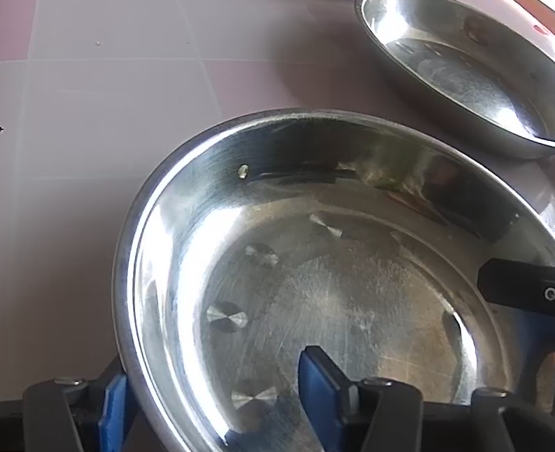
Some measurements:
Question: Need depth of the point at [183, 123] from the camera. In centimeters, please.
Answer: 25.8 cm.

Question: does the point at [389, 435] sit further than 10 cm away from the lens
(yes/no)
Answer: No.

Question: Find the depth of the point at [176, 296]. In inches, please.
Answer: 6.8 in.

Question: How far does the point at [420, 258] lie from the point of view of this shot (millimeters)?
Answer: 216 mm.

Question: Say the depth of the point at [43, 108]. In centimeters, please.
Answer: 24.1 cm.

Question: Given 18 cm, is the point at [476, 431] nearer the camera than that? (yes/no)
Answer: Yes.

